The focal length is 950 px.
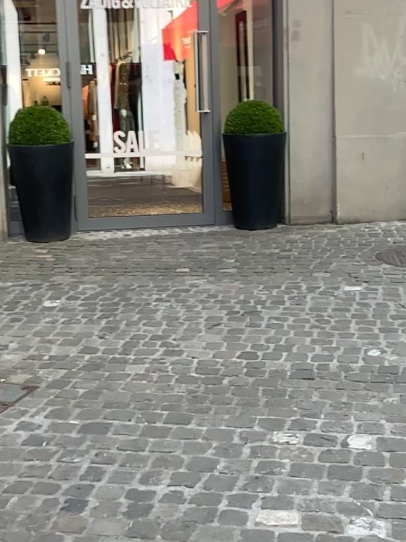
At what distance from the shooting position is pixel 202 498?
282 centimetres

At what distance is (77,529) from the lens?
8.74ft

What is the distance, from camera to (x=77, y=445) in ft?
10.6

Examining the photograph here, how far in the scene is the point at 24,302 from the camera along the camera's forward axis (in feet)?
16.1

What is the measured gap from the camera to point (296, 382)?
3724 mm

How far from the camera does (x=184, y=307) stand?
15.6ft

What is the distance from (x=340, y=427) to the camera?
329cm

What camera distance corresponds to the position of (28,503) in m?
2.83
